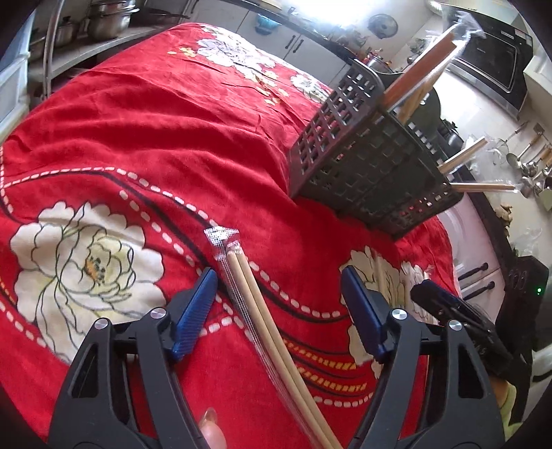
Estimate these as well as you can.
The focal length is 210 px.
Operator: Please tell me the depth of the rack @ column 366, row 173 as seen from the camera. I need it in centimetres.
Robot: Approximately 16.4 centimetres.
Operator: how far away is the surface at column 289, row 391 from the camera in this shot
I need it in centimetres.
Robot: 9.1 centimetres or so.
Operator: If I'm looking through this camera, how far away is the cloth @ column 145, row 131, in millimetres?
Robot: 132 millimetres, roughly.
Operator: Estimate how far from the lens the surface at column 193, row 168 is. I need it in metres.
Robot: About 0.141 metres.
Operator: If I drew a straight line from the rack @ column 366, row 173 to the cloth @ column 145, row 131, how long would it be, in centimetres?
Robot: I get 18.2 centimetres.
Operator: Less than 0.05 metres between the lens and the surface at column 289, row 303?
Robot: no
